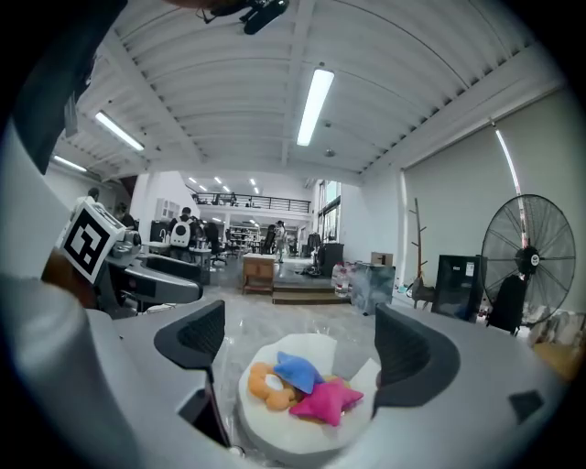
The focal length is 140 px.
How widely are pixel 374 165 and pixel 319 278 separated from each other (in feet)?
9.281

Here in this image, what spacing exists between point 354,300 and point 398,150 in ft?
9.104

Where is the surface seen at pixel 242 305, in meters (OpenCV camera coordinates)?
(-0.883, 1.132, 1.984)

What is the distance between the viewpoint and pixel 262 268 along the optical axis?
248.2 cm

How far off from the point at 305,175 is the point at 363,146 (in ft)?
4.389

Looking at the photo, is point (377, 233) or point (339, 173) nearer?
point (377, 233)

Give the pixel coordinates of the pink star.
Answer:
[327,400]

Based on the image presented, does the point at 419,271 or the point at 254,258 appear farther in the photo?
the point at 254,258

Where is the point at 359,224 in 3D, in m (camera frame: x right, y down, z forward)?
(1.554, -0.249, 3.289)

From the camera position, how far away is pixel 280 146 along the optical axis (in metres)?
2.377

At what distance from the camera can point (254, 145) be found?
7.678ft

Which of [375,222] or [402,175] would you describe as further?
[375,222]

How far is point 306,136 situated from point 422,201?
203.6cm

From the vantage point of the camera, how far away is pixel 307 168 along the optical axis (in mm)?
2935

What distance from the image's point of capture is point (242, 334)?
1.284 metres

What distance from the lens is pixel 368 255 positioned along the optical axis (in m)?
2.804

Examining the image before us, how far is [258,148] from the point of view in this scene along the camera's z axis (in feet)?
8.094

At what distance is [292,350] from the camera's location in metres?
0.869
